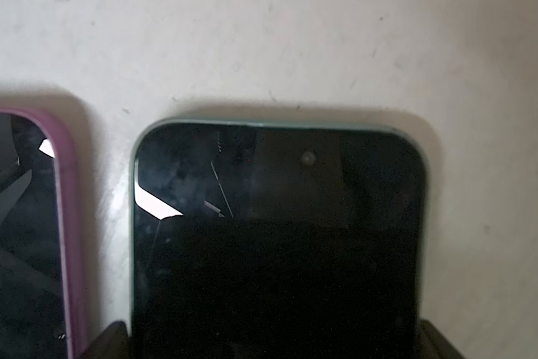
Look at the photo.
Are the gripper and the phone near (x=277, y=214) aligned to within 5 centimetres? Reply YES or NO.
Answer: YES.
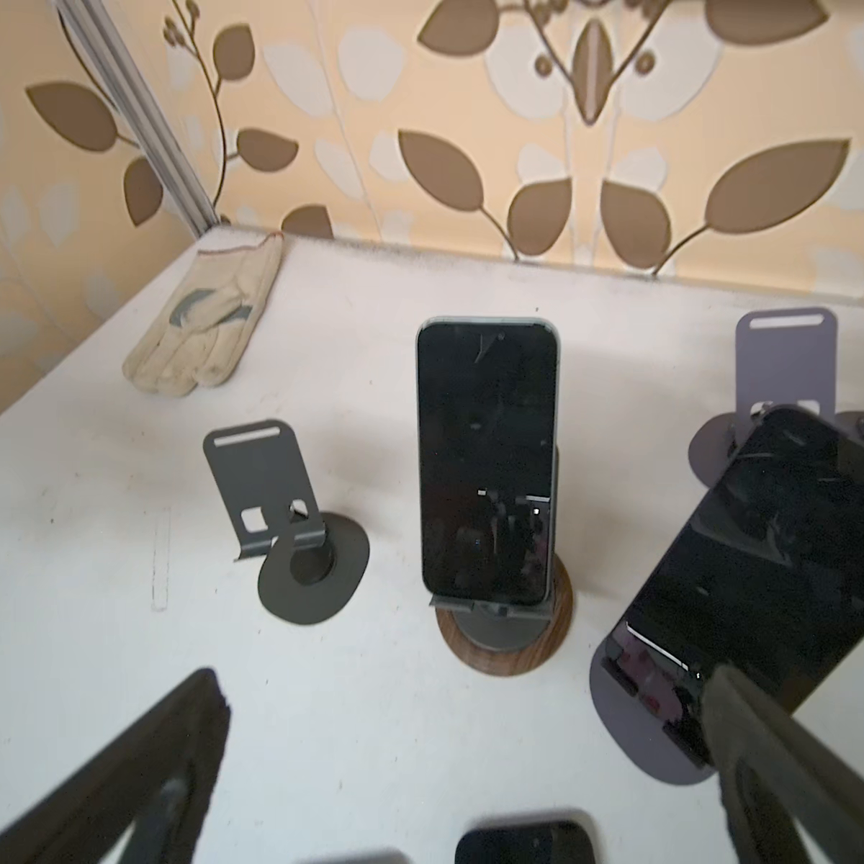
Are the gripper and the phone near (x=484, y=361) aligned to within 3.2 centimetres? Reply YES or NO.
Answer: YES.
